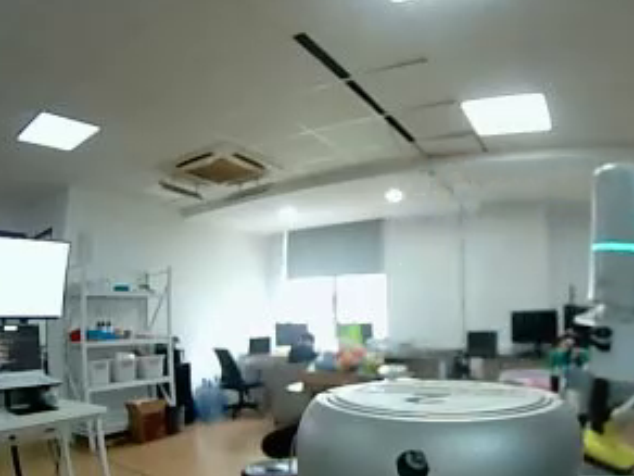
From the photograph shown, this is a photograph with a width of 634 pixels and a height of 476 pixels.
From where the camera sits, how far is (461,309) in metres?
4.733

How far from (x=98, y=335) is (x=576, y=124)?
4613 mm

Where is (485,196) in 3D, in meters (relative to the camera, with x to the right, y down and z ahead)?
(1.790, -0.489, 4.773)

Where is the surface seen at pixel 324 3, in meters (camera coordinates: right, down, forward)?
(-0.041, -1.214, 2.172)

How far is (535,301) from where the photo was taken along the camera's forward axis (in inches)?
171.75

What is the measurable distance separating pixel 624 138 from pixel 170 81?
138.05 inches

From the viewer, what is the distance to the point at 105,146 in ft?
12.174

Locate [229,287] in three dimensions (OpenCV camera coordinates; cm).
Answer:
(-115.5, 60.3, 593.1)

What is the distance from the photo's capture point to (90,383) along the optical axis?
391.7 centimetres

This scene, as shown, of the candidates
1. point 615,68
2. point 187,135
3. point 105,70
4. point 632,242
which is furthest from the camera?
point 187,135

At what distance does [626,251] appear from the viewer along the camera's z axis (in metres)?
0.465

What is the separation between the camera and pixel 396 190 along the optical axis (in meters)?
4.881

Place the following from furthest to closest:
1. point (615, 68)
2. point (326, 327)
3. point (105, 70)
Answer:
point (326, 327), point (105, 70), point (615, 68)

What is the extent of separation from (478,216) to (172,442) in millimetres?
3947

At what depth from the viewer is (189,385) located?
16.417ft

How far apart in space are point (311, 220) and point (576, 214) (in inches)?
123.22

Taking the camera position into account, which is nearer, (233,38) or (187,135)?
(233,38)

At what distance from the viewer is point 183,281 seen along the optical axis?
214.58 inches

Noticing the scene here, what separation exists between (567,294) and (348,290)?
2.514m

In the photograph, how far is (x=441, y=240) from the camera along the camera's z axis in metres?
5.009

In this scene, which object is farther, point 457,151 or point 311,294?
point 311,294

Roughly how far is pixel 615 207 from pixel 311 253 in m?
5.344

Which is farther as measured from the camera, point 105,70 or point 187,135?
point 187,135
